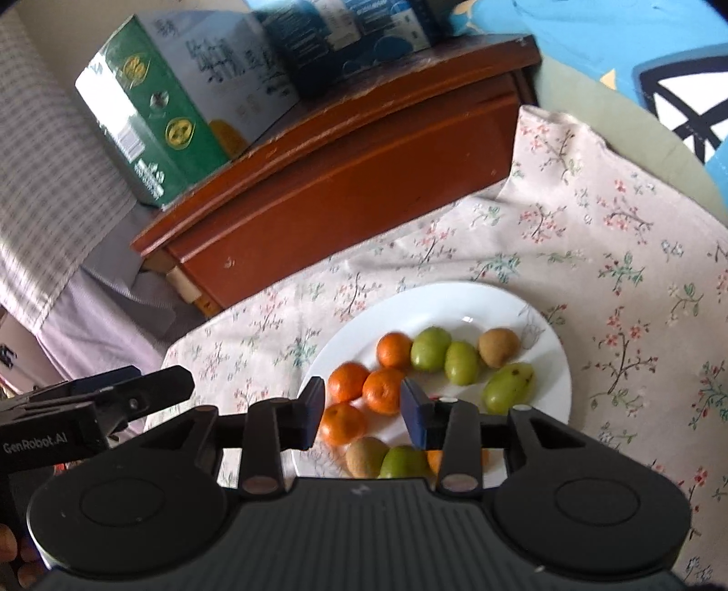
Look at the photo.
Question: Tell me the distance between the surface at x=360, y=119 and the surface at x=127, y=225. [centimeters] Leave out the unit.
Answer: 54.7

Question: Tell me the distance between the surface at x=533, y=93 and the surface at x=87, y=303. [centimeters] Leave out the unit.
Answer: 73.8

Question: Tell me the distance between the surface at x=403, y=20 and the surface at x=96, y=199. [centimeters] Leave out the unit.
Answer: 61.4

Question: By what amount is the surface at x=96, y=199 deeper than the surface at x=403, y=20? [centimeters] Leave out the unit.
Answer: 13.5

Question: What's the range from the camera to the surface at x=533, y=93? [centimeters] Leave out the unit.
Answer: 26.9

